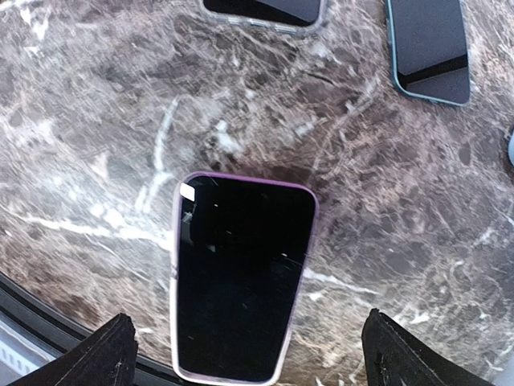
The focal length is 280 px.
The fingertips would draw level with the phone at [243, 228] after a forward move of 6 cm.
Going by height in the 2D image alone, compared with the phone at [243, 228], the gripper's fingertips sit lower.
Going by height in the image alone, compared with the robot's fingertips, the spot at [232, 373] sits lower.
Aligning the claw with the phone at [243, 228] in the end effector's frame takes 0 cm to the left and 1 cm up.
